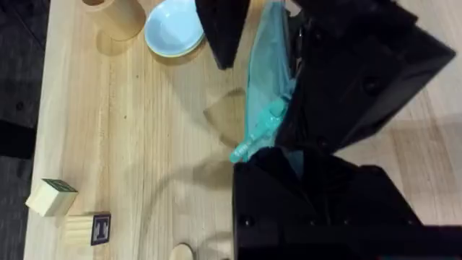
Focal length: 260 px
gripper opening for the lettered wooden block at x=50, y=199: 4 cm
